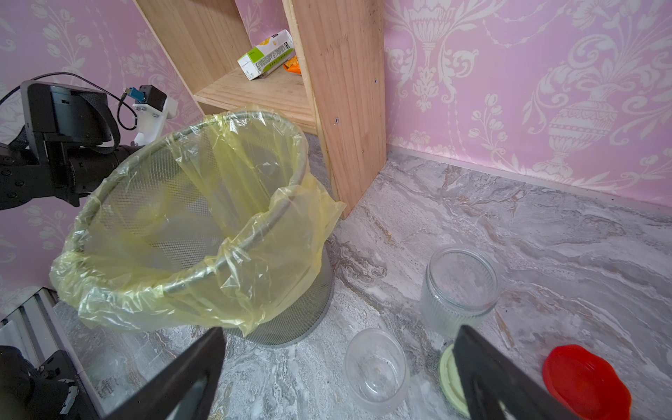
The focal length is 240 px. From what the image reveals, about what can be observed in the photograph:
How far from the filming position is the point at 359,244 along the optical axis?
474 mm

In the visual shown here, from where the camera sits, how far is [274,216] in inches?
7.42

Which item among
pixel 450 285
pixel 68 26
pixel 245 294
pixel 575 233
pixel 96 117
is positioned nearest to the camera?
pixel 245 294

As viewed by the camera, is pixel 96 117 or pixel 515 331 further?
pixel 515 331

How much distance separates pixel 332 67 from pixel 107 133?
12.11 inches

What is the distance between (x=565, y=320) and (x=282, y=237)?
0.421 m

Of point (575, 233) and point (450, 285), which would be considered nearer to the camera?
point (450, 285)

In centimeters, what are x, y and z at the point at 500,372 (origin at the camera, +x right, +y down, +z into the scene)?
(4.8, 4.5, 6.9)

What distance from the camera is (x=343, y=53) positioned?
33.7 cm

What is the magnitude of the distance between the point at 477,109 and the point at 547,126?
12.2cm

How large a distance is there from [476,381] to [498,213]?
1.550 feet

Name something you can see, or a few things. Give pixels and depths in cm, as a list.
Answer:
- ribbed jar (459,287): 26.7 cm
- smaller jar (377,366): 34.4 cm
- pale green lid (448,378): 31.4 cm

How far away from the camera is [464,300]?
25.8cm

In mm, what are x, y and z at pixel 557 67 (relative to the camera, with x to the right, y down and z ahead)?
(358, -210, 381)

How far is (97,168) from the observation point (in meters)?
0.308

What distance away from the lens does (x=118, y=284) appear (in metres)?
0.174

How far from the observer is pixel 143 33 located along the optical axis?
1.868 feet

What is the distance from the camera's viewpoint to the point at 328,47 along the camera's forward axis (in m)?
0.311
